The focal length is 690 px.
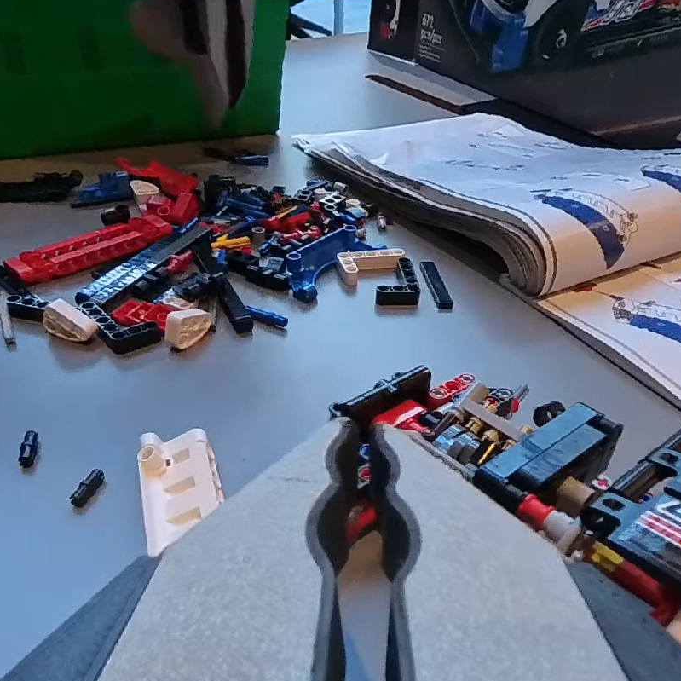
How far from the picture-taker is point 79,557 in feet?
0.72

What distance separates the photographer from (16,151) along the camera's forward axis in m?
0.52

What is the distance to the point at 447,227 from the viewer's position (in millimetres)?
428

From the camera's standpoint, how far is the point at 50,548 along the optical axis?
0.737ft

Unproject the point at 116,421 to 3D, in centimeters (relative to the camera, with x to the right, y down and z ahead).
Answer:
(-9.1, 3.6, 28.3)

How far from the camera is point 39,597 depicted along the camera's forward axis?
207 mm

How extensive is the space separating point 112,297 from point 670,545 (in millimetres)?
285

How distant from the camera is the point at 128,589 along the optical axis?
86mm

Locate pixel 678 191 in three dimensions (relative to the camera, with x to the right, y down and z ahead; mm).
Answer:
(193, -78, 413)

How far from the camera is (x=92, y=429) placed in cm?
27.8

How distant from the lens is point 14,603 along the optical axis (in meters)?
0.20

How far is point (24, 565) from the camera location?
218 mm

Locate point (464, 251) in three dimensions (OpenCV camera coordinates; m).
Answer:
(0.075, -0.047, 0.430)
